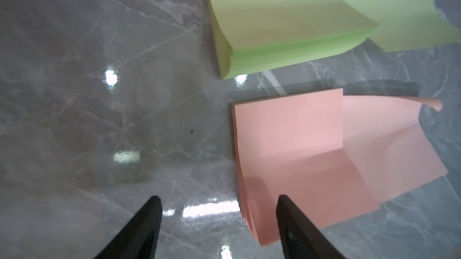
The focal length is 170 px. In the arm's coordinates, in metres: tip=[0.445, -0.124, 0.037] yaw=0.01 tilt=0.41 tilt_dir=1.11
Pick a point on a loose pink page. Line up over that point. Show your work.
Loose pink page: pixel (396, 142)
Going straight down, the gripper lands at: (214, 182)
Gap right in the picture ~ 0.142 m
Gap up in the picture ~ 0.020 m
Picture right, in the arm's axes = (cos(yaw), sin(yaw)) = (cos(0.01), sin(0.01)) = (1.000, 0.010)
Picture up, in the arm's axes = (-sin(yaw), cos(yaw)) = (-0.010, 1.000)
Move = gap right * picture right + gap up * picture up = 0.142 * (1.000, 0.010) + 0.020 * (-0.010, 1.000) = (0.142, 0.021) m
Target = tip + move = (0.445, -0.124) + (0.142, 0.021) = (0.587, -0.103) m
Length of the move = sqrt(0.142**2 + 0.021**2) = 0.144 m
Lined up before the move (within 0.02 m)? 0.144 >= 0.02, so no
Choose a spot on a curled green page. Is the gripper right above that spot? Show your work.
Curled green page: pixel (412, 0)
Going straight down, the gripper lands at: (214, 182)
Gap right in the picture ~ 0.134 m
Gap up in the picture ~ 0.115 m
Picture right, in the arm's axes = (cos(yaw), sin(yaw)) = (cos(0.01), sin(0.01)) = (1.000, 0.010)
Picture up, in the arm's axes = (-sin(yaw), cos(yaw)) = (-0.010, 1.000)
Move = gap right * picture right + gap up * picture up = 0.134 * (1.000, 0.010) + 0.115 * (-0.010, 1.000) = (0.133, 0.116) m
Target = tip + move = (0.445, -0.124) + (0.133, 0.116) = (0.578, -0.008) m
Length of the move = sqrt(0.133**2 + 0.116**2) = 0.176 m
Lined up (within 0.02 m)? 0.176 >= 0.02, so no
